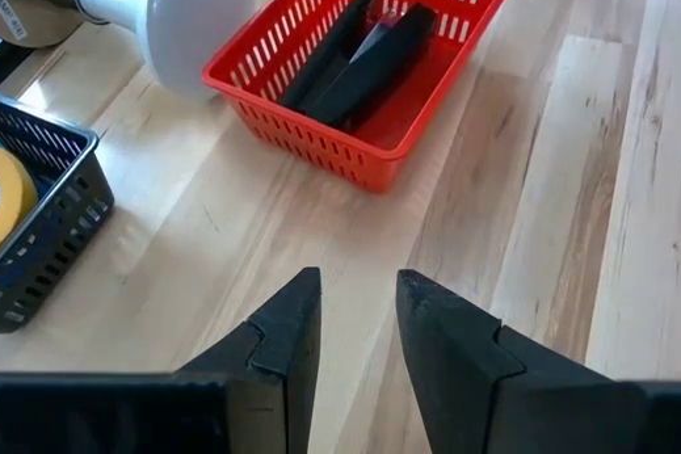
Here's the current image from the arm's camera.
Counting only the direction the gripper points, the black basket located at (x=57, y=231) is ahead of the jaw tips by 3.9 inches.
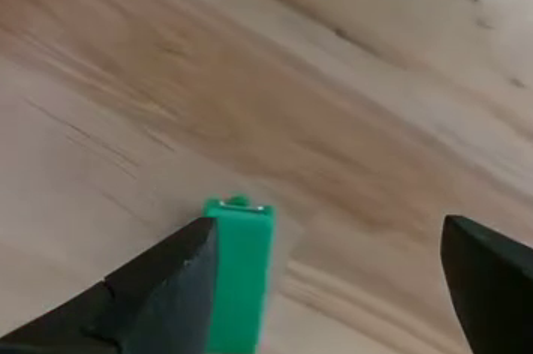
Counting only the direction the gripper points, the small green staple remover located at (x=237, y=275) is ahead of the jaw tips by 0.3 inches.
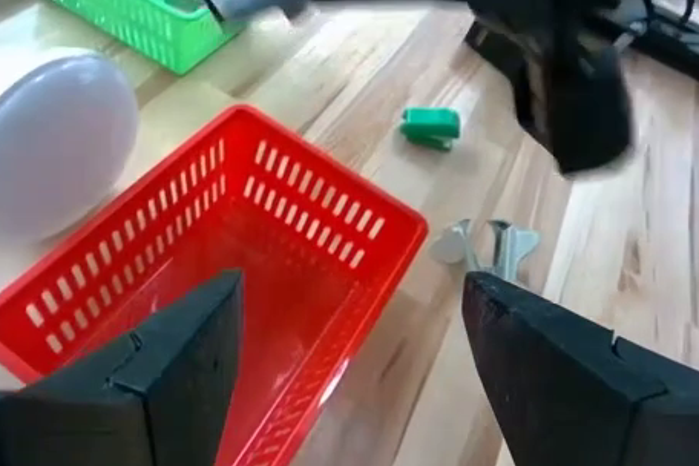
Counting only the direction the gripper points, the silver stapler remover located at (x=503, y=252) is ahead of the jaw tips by 6.4 inches.
